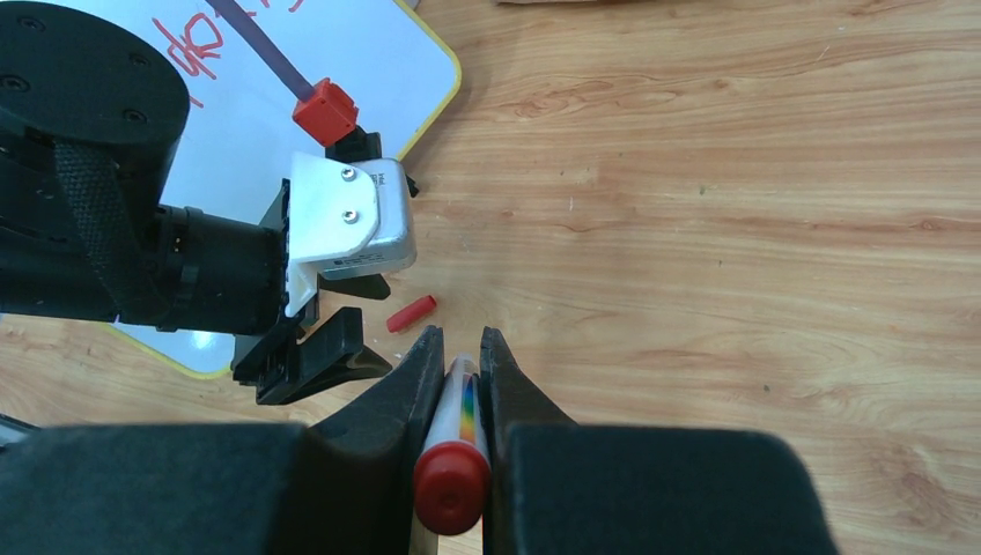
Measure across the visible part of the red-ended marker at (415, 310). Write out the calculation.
Physical span ~ 4.4 cm
Opposite edges: (387, 329), (434, 299)
Span in pixels = sqrt((434 - 387)**2 + (329 - 299)**2) = 56 px
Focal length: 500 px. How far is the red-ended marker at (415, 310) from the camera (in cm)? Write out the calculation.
Distance = focal length * physical span / span in pixels = 500 * 4.4 / 56 = 39.3 cm
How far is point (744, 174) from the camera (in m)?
0.334
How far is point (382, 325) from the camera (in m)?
0.405
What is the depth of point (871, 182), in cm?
30.2
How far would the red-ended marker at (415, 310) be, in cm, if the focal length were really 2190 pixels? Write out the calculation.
Distance = focal length * physical span / span in pixels = 2190 * 4.4 / 56 = 172.1 cm
